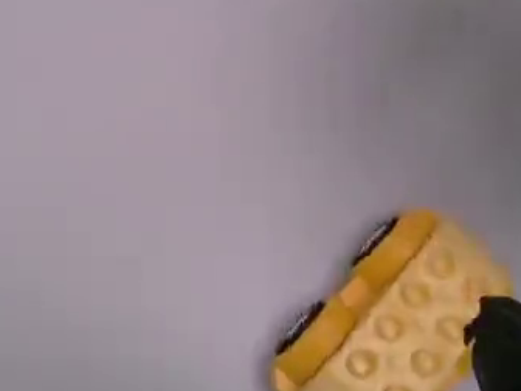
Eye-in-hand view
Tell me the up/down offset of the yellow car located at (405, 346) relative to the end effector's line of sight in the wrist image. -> down 0.094 m
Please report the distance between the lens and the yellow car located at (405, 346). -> 0.212 m
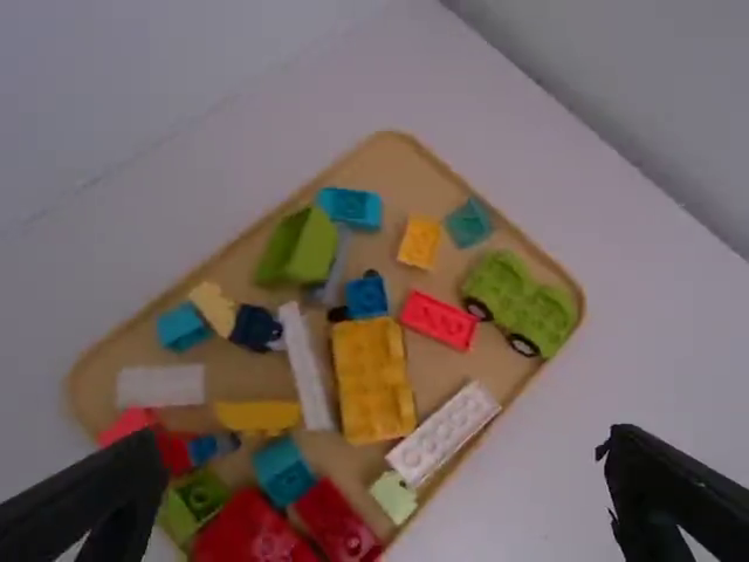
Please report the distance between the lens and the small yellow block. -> 0.405 m
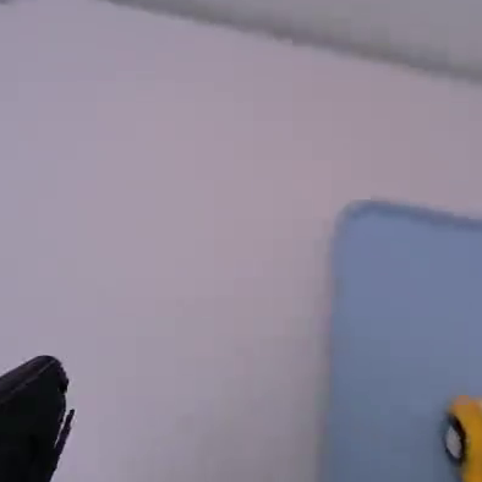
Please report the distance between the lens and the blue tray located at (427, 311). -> 0.351 m
